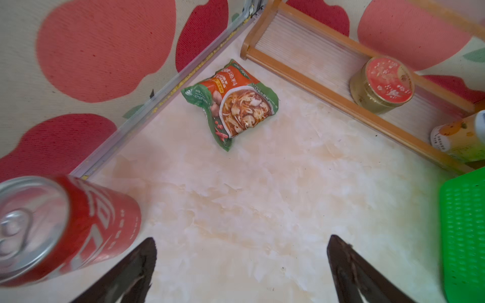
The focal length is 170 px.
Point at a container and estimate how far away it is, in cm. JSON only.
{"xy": [381, 84], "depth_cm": 30.6}
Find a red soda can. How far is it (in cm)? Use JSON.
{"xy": [69, 223], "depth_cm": 10.4}
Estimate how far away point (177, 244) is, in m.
0.207
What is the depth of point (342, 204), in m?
0.259
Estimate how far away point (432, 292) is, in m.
0.233
